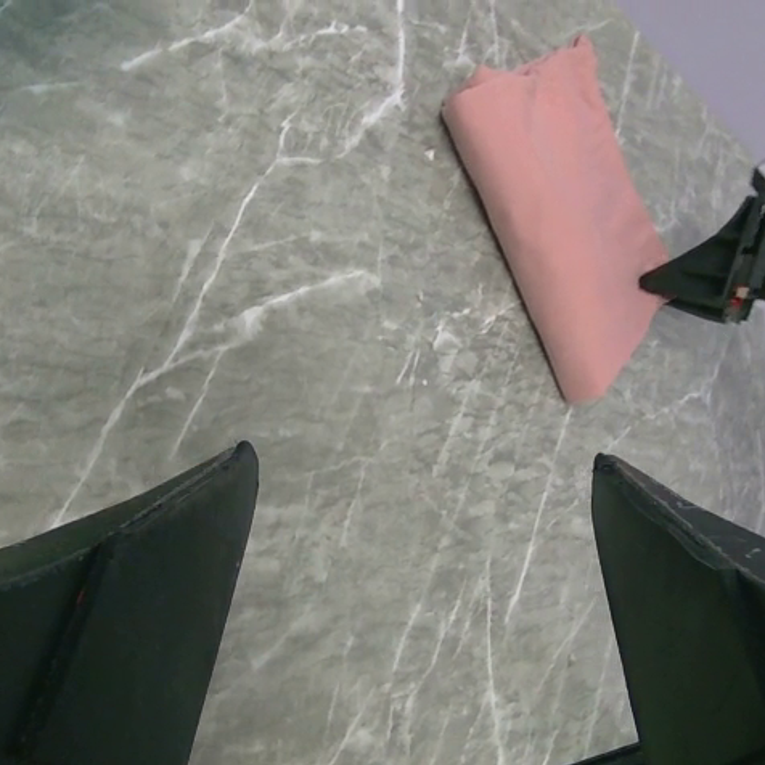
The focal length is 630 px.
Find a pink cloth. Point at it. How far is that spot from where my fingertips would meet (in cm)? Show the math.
Where the fingertips would meet: at (422, 464), depth ~ 14.9 cm
Pink cloth: at (531, 127), depth ~ 46.2 cm
Ahead = object depth - fingertip depth = 46.2 - 14.9 = 31.3 cm
Right of the fingertips ~ 6.7 cm
Down from the fingertips ~ -21.1 cm
Distance = sqrt(ahead**2 + right**2 + down**2) = sqrt(31.3**2 + 6.7**2 + (-21.1)**2) = 38.3 cm
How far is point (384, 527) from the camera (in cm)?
36.8
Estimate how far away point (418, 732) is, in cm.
36.8
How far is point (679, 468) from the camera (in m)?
0.622
